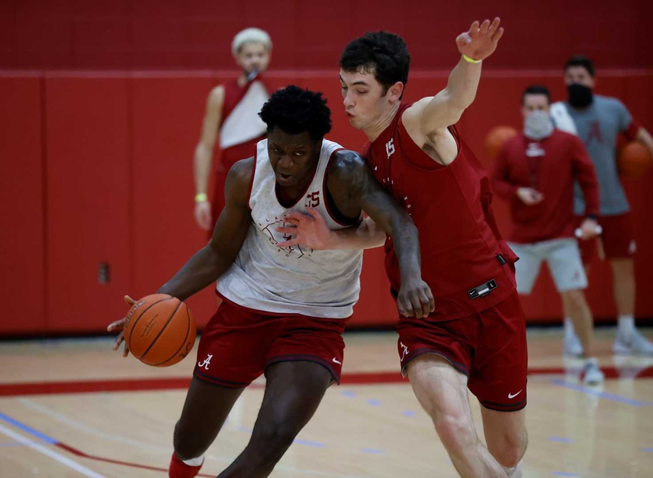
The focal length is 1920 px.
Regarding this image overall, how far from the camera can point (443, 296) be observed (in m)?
7.52

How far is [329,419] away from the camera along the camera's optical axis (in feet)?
39.8

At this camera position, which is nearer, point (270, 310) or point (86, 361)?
point (270, 310)

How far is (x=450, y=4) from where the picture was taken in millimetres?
19484

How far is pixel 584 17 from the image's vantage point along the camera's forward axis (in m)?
19.9

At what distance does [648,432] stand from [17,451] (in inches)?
146

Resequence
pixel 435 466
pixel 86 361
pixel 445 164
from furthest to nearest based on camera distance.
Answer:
pixel 86 361 > pixel 435 466 > pixel 445 164

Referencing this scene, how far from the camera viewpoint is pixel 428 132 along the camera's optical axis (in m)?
7.28

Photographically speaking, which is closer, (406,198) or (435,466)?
(406,198)

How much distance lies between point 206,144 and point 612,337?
6092mm

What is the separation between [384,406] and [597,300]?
6.58 metres

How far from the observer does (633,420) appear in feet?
39.4

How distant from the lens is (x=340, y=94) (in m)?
18.3

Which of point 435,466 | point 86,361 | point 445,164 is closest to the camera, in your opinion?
point 445,164

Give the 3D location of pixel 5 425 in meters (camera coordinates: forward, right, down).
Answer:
(11.73, -1.96, 1.14)

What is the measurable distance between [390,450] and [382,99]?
11.7 ft

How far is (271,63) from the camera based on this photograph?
1898cm

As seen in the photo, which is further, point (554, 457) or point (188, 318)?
point (554, 457)

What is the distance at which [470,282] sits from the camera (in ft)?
24.7

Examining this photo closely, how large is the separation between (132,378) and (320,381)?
24.7ft

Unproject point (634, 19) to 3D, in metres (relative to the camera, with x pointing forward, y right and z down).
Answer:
(20.03, 3.21, -2.29)

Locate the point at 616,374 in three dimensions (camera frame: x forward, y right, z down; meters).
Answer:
(14.91, 2.25, 1.05)

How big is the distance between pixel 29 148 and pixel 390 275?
10.2 meters
